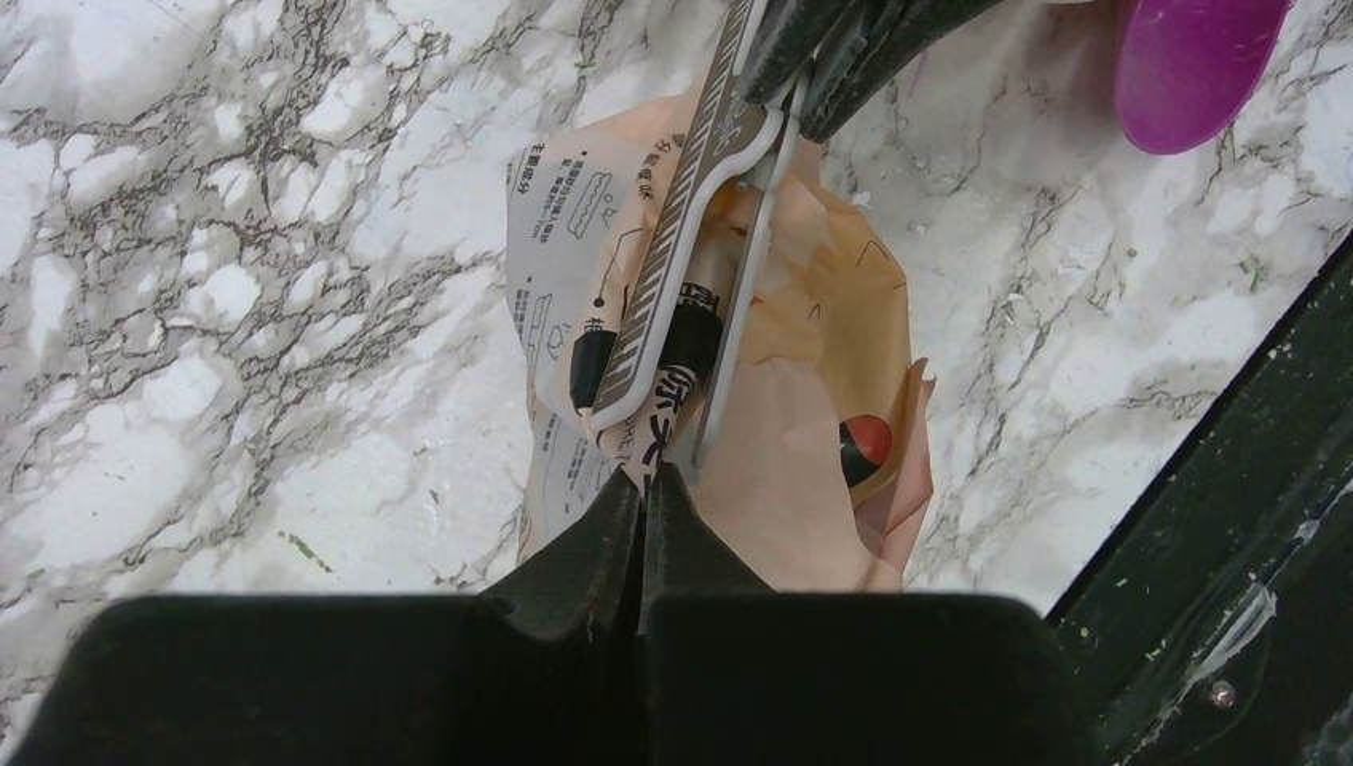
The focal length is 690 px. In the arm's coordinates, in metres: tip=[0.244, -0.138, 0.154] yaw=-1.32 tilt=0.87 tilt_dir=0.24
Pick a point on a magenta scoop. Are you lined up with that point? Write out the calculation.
Magenta scoop: at (1195, 48)
Going straight down, the gripper lands at: (657, 436)
Error right in the image ≈ 0.191 m
Error up in the image ≈ 0.141 m
Image right, in the arm's axes = (cos(yaw), sin(yaw)) = (cos(-1.32), sin(-1.32)) = (0.248, -0.969)
Image up, in the arm's axes = (-sin(yaw), cos(yaw)) = (0.969, 0.248)
Move = error right × image right + error up × image up = 0.191 × (0.248, -0.969) + 0.141 × (0.969, 0.248) = (0.184, -0.150) m
Target = tip + move = (0.244, -0.138) + (0.184, -0.150) = (0.428, -0.288) m
Distance to move = √(0.184² + (-0.150)²) = 0.237 m
Lined up (within 0.02 m)? 0.237 ≥ 0.02, so no
